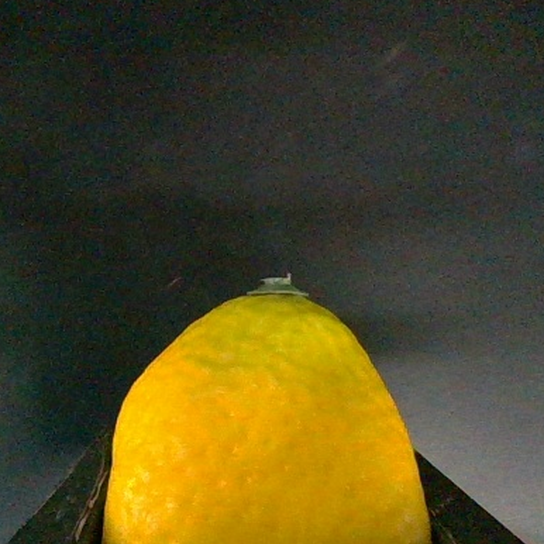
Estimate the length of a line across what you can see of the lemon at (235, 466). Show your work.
Physical size ≈ 4.1 cm
Edge pixels: (113, 466), (416, 466)
Apparent size = 416 - 113 = 303 px
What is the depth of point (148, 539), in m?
0.067
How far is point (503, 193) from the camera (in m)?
0.148
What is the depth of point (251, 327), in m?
0.080
